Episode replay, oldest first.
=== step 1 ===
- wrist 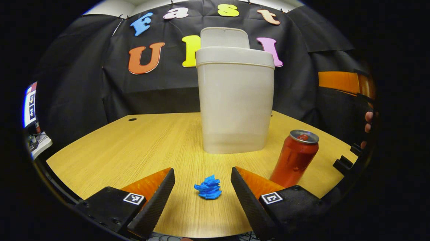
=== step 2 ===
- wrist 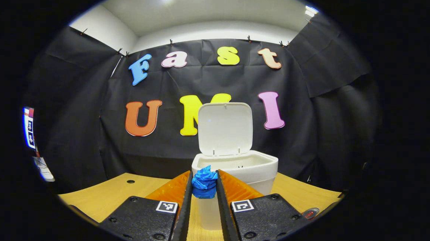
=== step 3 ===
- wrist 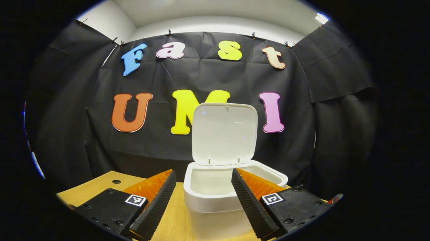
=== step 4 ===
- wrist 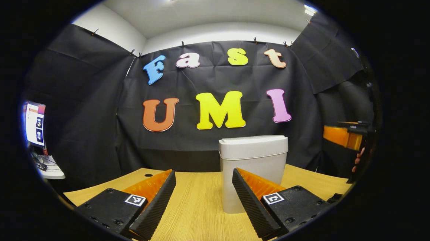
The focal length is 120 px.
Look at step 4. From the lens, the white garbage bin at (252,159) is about 272 mm away.
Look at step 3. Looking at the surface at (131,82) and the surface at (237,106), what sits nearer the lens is the surface at (237,106).
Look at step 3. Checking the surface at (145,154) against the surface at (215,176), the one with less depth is the surface at (215,176).
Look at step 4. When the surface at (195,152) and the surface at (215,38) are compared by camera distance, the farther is the surface at (215,38).
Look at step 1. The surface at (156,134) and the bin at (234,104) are 314 mm apart.
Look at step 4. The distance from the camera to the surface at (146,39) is 1196 mm.
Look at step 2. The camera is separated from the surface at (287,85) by 777 mm.
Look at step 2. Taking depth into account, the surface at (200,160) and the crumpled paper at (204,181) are 220 mm apart.
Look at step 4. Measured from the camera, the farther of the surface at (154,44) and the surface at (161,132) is the surface at (154,44).
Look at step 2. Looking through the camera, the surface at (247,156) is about 360 mm away.
